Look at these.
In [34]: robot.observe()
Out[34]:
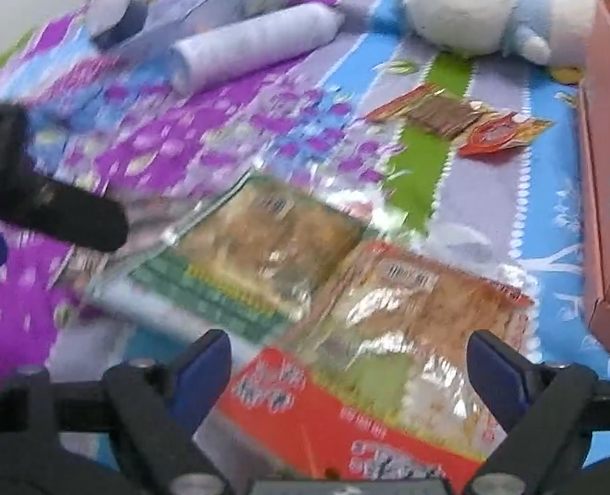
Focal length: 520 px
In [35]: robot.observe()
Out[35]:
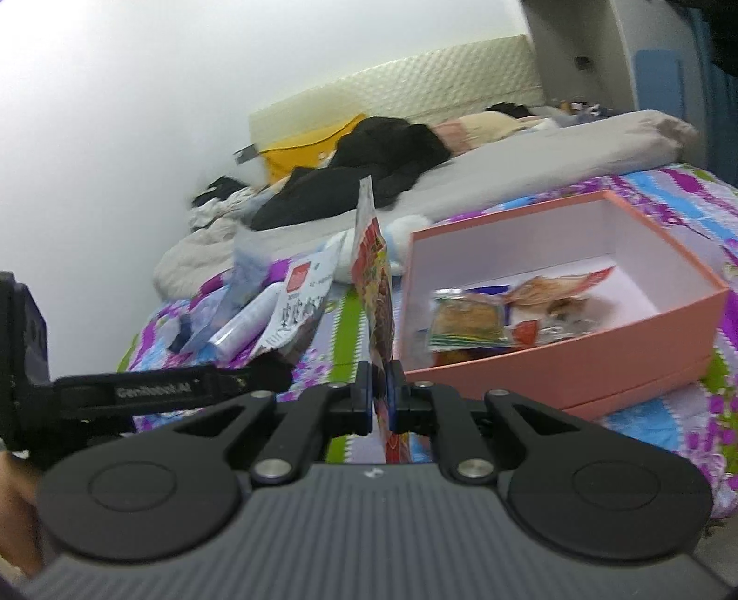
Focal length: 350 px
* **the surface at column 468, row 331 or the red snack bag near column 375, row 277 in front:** The red snack bag near column 375, row 277
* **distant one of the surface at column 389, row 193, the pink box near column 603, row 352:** The surface at column 389, row 193
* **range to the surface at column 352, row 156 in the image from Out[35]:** 40.0 inches
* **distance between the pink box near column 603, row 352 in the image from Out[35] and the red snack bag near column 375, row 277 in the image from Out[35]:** 8.7 inches
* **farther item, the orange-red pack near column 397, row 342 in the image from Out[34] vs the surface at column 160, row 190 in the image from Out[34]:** The surface at column 160, row 190 in the image from Out[34]
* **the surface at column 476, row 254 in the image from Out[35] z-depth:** 20.4 inches
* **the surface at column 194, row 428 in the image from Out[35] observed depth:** 2.8 inches
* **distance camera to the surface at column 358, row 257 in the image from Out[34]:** 10.8 inches
